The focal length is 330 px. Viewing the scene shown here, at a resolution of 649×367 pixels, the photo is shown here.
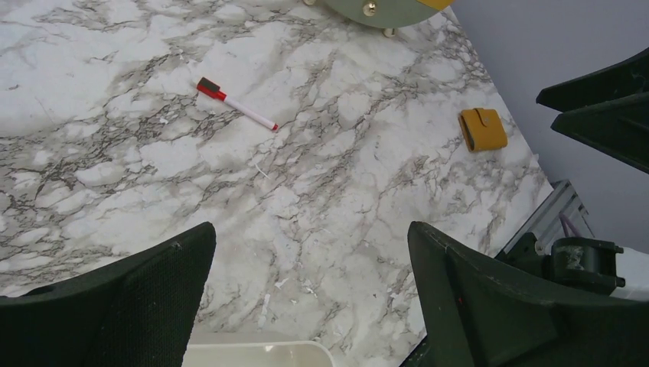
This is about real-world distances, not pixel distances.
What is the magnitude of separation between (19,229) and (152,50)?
0.225 meters

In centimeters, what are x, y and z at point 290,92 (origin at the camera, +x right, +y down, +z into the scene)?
(-5.1, -13.0, 45.2)

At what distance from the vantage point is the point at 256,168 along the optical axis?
401 mm

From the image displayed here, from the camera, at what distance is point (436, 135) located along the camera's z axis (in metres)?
0.573

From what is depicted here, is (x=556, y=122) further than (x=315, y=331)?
No

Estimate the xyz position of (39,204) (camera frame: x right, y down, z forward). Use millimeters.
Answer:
(-258, 15, 293)

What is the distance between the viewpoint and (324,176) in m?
0.442

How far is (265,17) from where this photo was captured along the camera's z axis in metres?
0.466

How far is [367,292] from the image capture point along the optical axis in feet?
1.405

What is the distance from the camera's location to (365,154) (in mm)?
485

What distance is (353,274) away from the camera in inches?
16.76

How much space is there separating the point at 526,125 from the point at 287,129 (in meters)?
0.573

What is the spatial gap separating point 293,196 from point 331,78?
0.646ft

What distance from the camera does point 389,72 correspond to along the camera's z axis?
558 millimetres

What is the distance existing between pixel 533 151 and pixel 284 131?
0.602 metres

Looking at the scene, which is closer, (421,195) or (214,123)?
(214,123)

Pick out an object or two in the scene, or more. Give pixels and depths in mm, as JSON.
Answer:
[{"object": "card holder", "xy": [483, 128], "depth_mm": 618}]

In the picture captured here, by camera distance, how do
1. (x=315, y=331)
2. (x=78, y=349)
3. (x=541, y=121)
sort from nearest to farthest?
(x=78, y=349), (x=315, y=331), (x=541, y=121)
